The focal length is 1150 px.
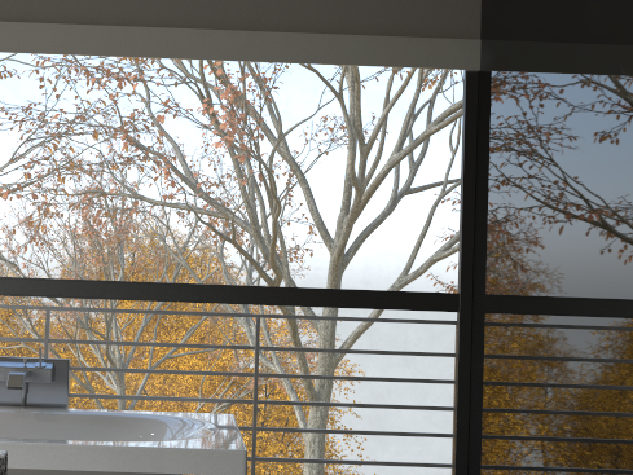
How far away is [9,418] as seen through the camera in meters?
4.71

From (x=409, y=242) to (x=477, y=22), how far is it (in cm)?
220

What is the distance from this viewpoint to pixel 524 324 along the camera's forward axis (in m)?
4.81

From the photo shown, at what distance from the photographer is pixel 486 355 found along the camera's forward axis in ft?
17.7

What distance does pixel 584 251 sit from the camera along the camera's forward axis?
4123 millimetres

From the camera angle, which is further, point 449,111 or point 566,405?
point 449,111

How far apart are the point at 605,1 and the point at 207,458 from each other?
204 centimetres

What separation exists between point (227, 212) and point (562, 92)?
14872 millimetres

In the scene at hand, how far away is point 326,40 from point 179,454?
8.80 ft

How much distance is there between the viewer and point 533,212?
475 centimetres

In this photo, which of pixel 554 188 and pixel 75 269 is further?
pixel 75 269

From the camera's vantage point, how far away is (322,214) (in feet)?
24.7

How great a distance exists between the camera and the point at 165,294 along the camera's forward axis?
5.58m

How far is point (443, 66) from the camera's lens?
5747 mm

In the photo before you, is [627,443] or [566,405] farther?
[566,405]

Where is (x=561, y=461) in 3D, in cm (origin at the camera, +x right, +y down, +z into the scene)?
(89, 82, 427)

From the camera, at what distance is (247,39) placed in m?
5.66

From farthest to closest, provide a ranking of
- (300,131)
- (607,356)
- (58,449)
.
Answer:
(300,131), (607,356), (58,449)

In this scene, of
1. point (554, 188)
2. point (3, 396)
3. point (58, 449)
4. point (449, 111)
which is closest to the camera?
point (58, 449)

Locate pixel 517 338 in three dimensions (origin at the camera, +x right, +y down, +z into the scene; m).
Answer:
(0.84, 0.43, 4.91)

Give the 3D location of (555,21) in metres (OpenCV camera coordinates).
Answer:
(0.92, -0.83, 4.57)

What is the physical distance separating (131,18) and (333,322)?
13348 millimetres

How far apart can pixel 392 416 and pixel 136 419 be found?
119 inches
